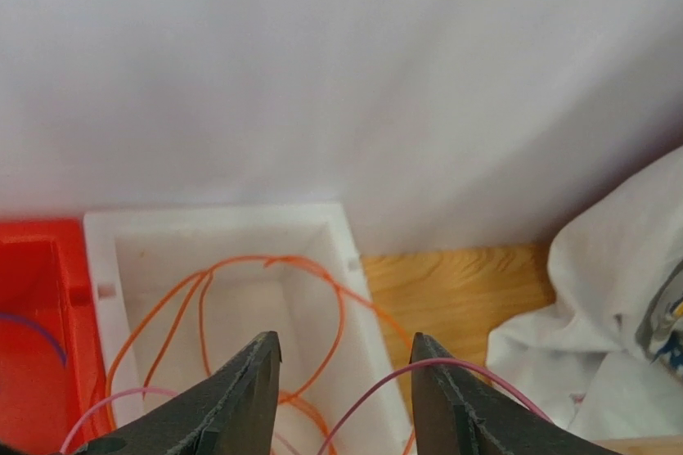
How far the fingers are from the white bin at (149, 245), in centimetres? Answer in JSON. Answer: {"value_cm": 12.2}
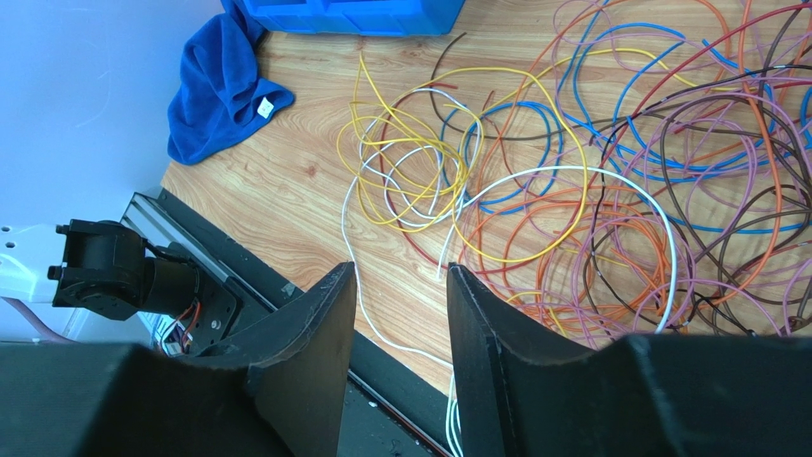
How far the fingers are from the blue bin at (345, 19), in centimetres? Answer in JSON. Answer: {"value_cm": 37.9}
